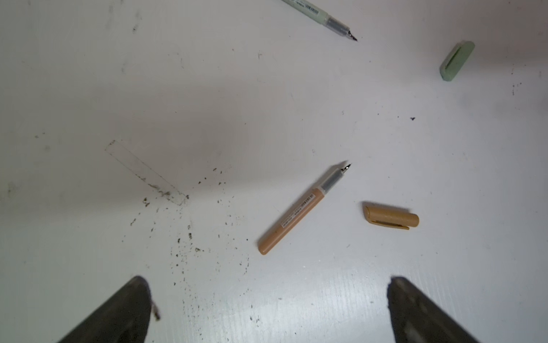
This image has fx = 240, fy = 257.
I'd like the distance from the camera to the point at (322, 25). Its depth is about 267 millimetres.
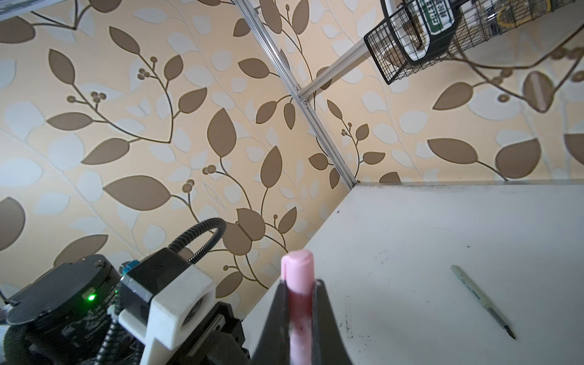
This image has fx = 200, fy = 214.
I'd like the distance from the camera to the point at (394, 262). Its depth is about 478 millimetres.
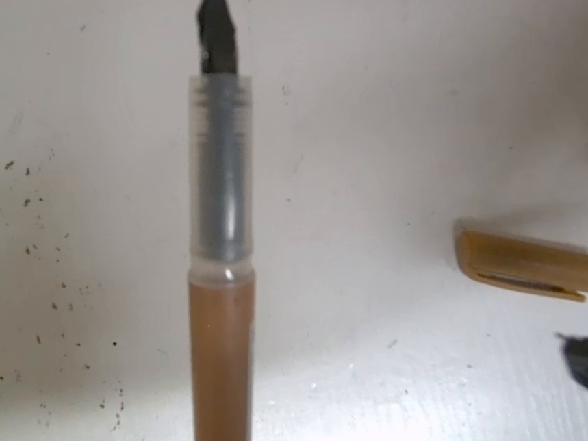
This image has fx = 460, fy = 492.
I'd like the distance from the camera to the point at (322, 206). Its depth is about 170 millimetres.
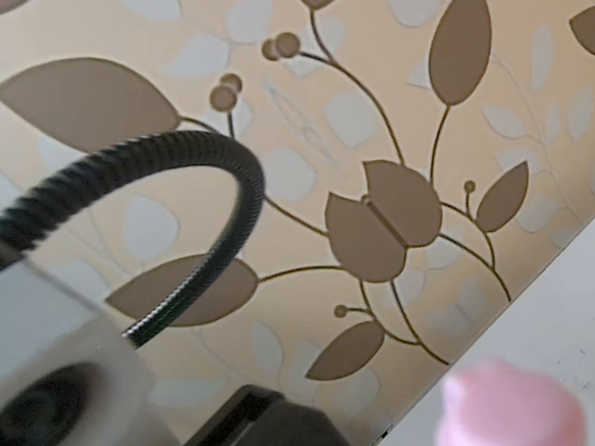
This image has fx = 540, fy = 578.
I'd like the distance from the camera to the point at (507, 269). Its depth is about 766 millimetres.
